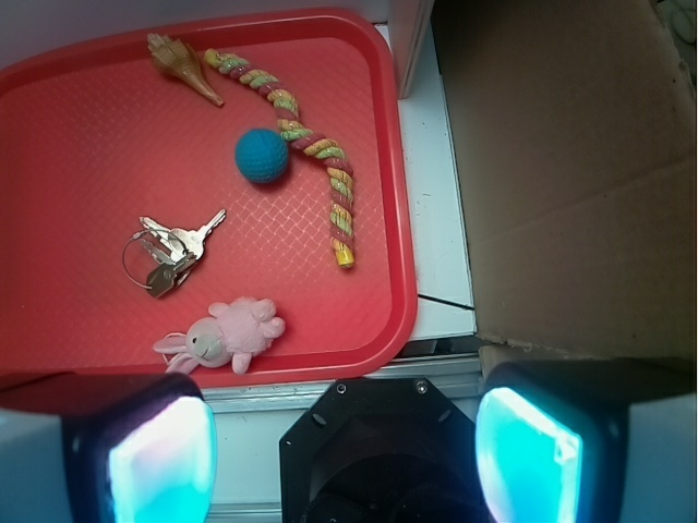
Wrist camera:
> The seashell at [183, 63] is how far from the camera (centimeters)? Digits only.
29.1
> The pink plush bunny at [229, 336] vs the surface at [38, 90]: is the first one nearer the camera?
yes
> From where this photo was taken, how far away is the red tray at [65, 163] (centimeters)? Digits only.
30.5
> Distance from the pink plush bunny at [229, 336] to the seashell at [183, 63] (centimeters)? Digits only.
22.9
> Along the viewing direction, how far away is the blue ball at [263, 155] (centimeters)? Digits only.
26.5
